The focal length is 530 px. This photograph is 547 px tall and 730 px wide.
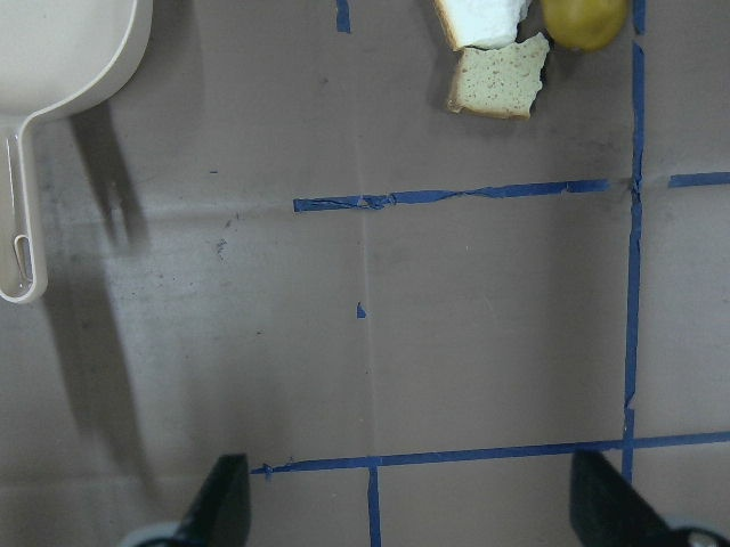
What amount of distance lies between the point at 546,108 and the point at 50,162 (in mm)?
415

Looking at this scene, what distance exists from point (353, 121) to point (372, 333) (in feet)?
0.598

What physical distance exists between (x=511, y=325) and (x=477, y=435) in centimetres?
10.8

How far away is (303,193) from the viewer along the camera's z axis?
448 millimetres

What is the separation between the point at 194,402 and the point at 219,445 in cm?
4.6

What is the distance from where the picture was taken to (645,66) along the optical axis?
43.3 cm

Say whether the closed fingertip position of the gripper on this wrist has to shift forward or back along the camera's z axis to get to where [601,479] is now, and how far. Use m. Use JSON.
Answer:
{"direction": "back", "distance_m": 0.034}

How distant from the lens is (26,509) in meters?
0.498

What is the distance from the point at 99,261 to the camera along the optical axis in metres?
0.457

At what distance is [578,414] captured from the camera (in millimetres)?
486

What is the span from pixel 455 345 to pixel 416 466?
0.121m

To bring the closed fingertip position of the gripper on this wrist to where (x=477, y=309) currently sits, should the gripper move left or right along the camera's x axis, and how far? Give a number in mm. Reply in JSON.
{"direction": "right", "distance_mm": 85}

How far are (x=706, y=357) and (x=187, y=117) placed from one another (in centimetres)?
49.9

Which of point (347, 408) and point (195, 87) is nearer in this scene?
point (195, 87)

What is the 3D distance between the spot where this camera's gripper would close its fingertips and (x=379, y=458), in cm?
35.0

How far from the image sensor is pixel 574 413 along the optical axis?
19.11 inches

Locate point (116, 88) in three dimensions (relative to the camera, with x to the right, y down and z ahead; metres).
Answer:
(-0.199, -0.147, 0.420)

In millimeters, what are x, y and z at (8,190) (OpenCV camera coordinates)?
(-255, -59, 375)

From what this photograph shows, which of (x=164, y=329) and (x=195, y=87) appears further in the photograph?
(x=164, y=329)

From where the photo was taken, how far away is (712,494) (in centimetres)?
50.1

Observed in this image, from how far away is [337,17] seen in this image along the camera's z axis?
42.3 centimetres

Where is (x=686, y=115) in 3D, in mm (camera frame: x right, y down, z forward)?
(265, -132, 439)

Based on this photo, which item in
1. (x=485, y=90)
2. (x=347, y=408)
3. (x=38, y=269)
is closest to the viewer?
(x=38, y=269)

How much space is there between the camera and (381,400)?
1.579ft

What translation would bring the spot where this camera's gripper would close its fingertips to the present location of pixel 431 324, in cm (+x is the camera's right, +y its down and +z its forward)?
(4.5, -1.3, 30.9)

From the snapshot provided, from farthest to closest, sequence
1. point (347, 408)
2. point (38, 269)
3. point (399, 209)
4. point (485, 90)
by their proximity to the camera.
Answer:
point (347, 408) → point (399, 209) → point (485, 90) → point (38, 269)

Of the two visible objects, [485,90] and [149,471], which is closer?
[485,90]
